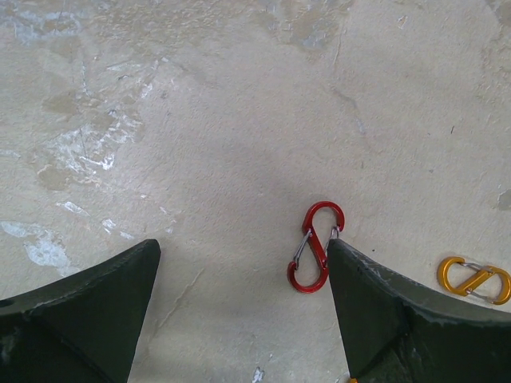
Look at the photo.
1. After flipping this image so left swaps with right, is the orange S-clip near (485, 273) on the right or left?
Left.
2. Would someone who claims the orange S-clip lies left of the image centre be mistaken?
Yes.
